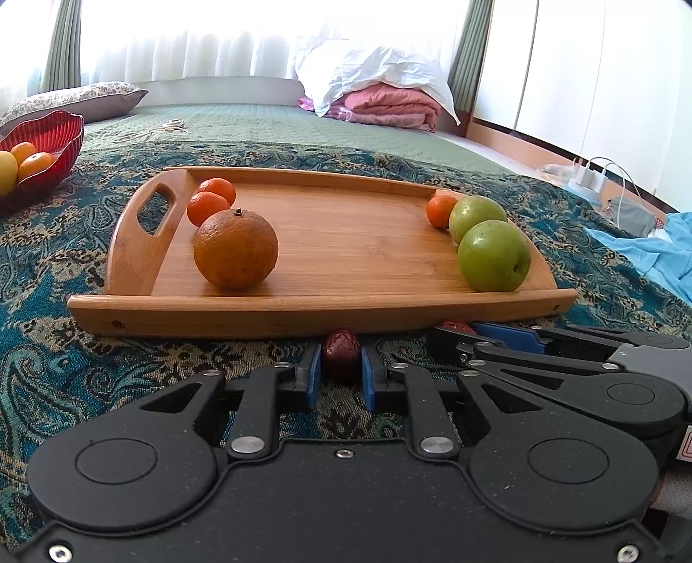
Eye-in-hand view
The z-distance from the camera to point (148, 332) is 5.9 inches.
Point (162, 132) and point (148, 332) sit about 24.7 inches from each other.
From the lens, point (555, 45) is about 36.4 inches away.
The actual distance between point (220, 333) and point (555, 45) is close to 64.5 inches.
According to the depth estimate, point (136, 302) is 5.5 inches from the camera.
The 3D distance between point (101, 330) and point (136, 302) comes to 1.3 inches.
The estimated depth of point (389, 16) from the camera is 53.2 inches.
